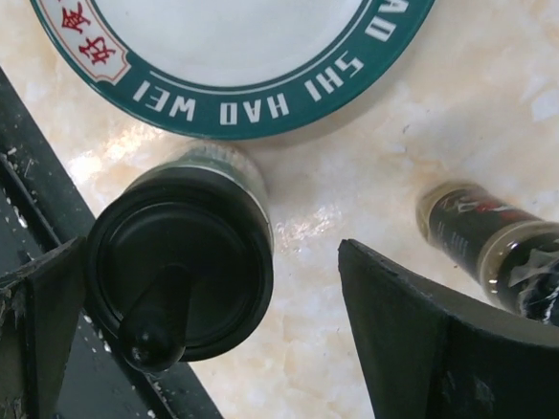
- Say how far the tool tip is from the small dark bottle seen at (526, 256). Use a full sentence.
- The small dark bottle seen at (526, 256) lies roughly 10.9 cm from the fingertips.
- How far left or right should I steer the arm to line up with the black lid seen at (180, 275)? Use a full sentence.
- The off-center distance of the black lid seen at (180, 275) from the gripper centerline is 0.9 cm to the left.
